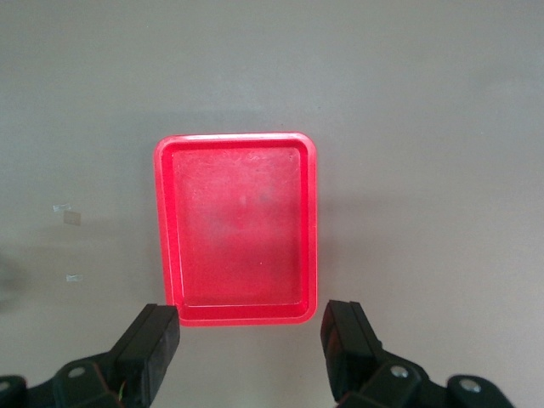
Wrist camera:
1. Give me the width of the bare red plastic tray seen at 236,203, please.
0.263 m
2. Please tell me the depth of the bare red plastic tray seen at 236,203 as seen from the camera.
0.574 m
